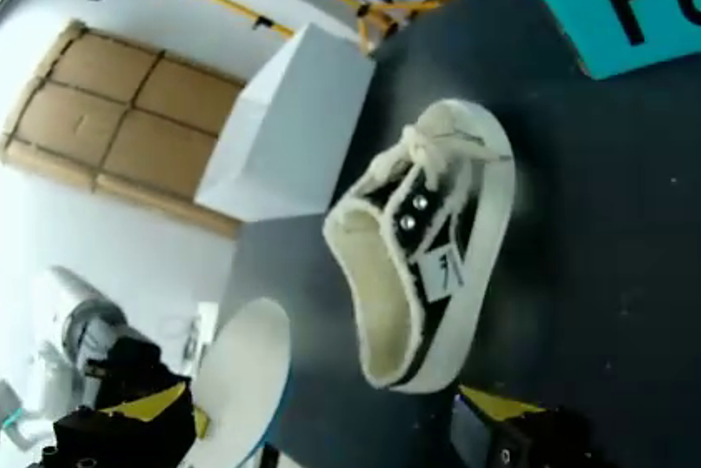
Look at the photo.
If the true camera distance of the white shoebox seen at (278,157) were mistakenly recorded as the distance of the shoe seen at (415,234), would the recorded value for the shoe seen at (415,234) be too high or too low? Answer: Too high
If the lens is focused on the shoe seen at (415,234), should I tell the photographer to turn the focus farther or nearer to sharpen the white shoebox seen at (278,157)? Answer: Farther
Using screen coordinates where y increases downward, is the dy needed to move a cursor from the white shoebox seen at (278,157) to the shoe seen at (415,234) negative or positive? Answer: Positive
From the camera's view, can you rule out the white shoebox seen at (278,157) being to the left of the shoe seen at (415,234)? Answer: No
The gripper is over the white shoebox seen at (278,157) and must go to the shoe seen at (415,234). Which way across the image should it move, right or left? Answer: Right
